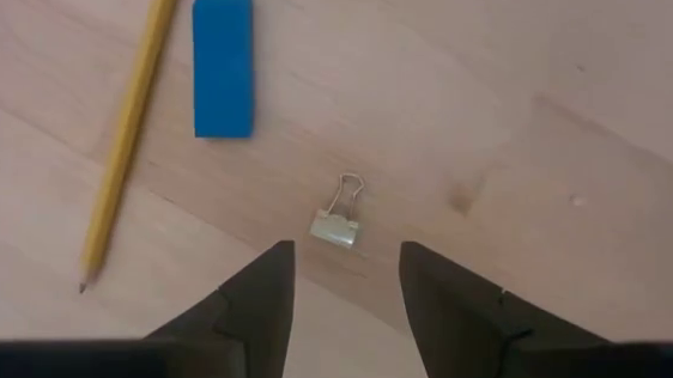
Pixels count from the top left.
Q1. ok so the spot at pixel (255, 370) and the spot at pixel (345, 5), which one is further away from the camera in this shot
A1. The spot at pixel (345, 5)

Q2. Could you estimate how far the spot at pixel (292, 225) is from the camera? No need to be exact.
A2. 14 centimeters

Q3. What is the depth value of the spot at pixel (426, 211)? No need to be exact.
A3. 14 centimeters

Q4. Tell me the distance from the camera to the spot at pixel (175, 105). No need to be exact.
A4. 14 centimeters

Q5. 6.4 centimeters: is the spot at pixel (388, 292) farther than that from the camera?
A5. Yes

Q6. Depth of the spot at pixel (95, 145) from the viewer? No need to be exact.
A6. 14 centimeters

Q7. how far is it the spot at pixel (292, 225) to the spot at pixel (95, 145)
No need to be exact.
A7. 8 centimeters

